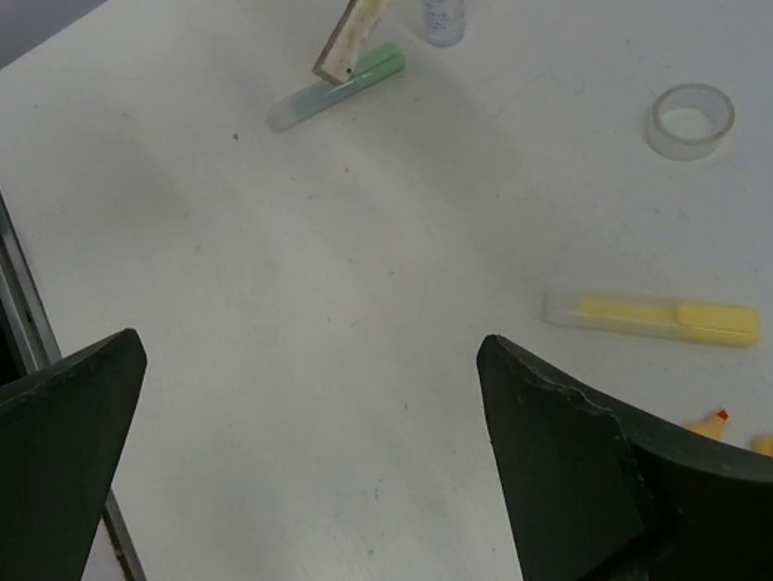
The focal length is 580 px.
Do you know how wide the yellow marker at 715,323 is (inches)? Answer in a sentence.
The yellow marker at 715,323 is roughly 0.9 inches across.
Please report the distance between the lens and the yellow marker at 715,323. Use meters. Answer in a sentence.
The yellow marker at 715,323 has a depth from the camera of 0.336 meters.
